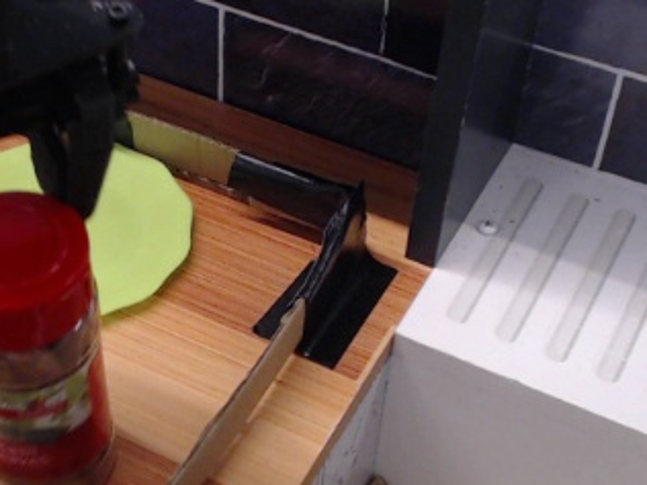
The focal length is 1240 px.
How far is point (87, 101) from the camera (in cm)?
32.5
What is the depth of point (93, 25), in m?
0.320
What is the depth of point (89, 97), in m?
0.326
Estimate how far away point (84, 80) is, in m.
0.328
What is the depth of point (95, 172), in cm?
34.7
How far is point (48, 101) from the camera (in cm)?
33.0
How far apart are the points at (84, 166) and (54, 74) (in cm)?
2.7
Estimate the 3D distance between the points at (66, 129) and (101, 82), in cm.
1.6
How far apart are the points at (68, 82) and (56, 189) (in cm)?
4.4
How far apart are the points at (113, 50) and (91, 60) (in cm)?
0.7
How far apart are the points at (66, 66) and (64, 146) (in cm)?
2.3
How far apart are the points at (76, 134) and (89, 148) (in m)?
0.008
